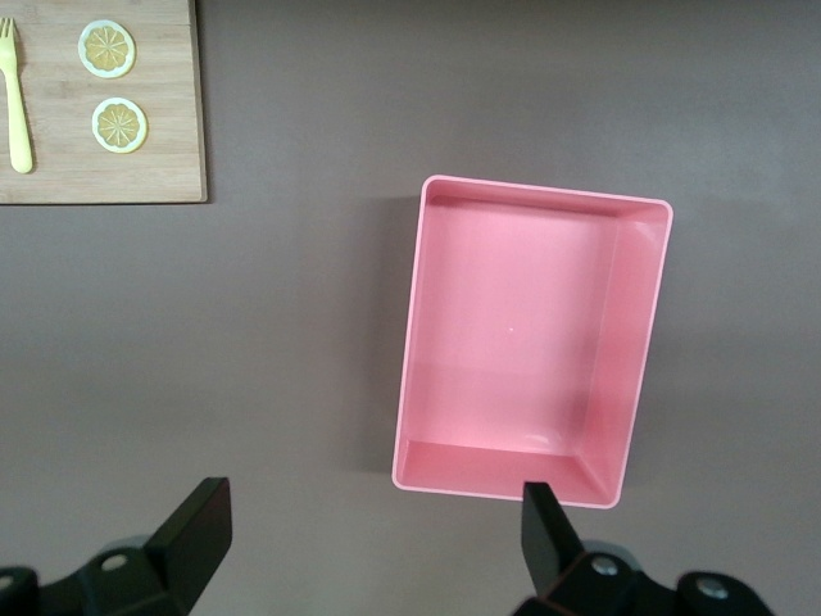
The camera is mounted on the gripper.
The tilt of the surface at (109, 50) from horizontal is 1 degree.
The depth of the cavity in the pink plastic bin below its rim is 0.097 metres.
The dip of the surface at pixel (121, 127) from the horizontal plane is 0 degrees.
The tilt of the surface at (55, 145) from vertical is 88 degrees.
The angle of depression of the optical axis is 81 degrees.
